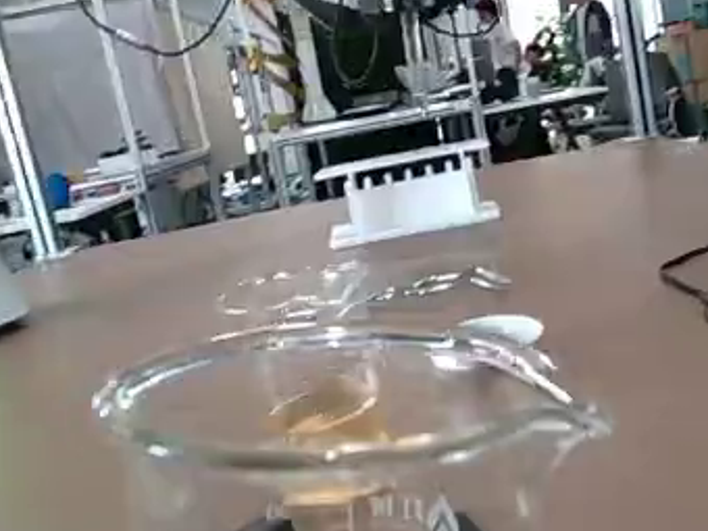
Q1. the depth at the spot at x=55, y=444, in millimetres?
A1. 553 mm

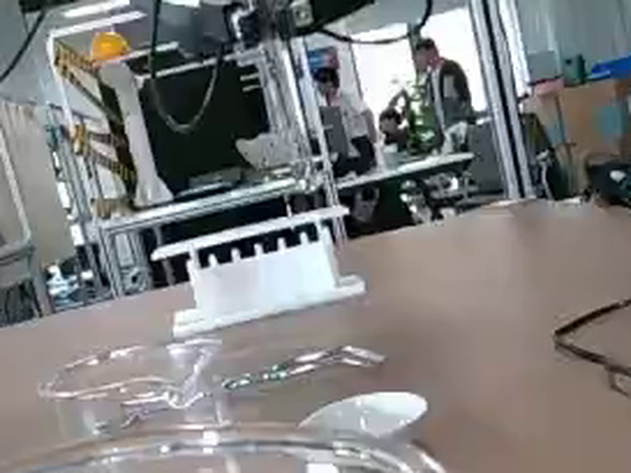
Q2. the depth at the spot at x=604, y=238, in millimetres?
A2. 986 mm

